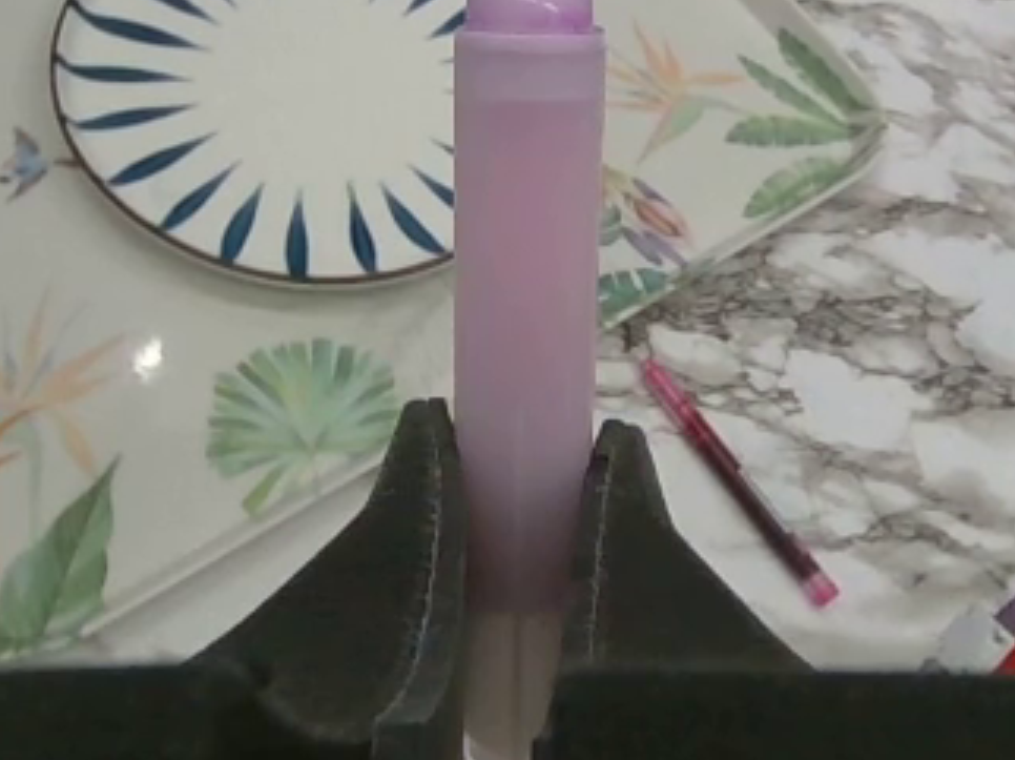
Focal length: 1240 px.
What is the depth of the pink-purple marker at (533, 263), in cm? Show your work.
Physical size ≈ 1.4 cm
Endpoints: (458, 263), (597, 263)
Size in pixels = 597 - 458 = 139 px
Distance = focal length * physical size / size in pixels = 1240 * 1.4 / 139 = 12.5 cm
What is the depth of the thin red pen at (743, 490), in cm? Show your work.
Physical size ≈ 11.2 cm
Endpoints: (647, 365), (827, 600)
Size in pixels = sqrt((827 - 647)^2 + (600 - 365)^2) = 296 px
Distance = focal length * physical size / size in pixels = 1240 * 11.2 / 296 = 46.9 cm
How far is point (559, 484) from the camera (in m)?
0.122
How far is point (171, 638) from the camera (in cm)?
40.0
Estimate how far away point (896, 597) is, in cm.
46.8
